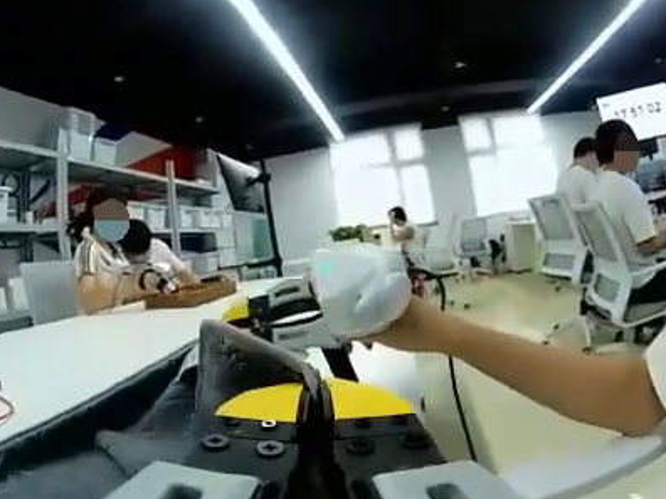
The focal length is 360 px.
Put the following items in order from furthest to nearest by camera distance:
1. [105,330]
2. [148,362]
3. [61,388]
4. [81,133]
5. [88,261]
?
[81,133] > [88,261] > [105,330] > [148,362] > [61,388]

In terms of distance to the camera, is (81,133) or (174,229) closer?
(81,133)

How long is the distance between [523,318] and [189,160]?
14.121ft

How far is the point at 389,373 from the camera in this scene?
0.429 meters

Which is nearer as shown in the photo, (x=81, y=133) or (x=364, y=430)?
(x=364, y=430)

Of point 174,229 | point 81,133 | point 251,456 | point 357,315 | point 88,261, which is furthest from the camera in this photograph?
point 174,229

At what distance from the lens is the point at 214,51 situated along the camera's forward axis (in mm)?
2651

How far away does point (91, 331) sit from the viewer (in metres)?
0.806

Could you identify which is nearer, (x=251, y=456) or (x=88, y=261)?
(x=251, y=456)

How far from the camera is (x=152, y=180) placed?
3.154m

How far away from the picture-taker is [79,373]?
17.92 inches

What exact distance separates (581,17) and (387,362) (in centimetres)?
377.3

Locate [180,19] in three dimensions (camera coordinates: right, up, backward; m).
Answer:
(-1.133, 1.731, -2.098)

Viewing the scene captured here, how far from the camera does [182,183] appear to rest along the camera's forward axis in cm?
367.5

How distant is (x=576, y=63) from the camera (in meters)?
3.046

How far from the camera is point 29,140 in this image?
204.1 centimetres

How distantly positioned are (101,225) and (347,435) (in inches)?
67.13

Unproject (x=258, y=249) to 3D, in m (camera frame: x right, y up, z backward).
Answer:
(-0.451, -0.002, -2.123)

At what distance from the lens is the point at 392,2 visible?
7.619ft

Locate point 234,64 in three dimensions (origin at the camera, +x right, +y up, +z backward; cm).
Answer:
(-91.4, 173.7, -294.4)

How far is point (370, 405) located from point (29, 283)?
1.819 meters

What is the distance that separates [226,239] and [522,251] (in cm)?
398.2

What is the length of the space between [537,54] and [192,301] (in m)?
4.190
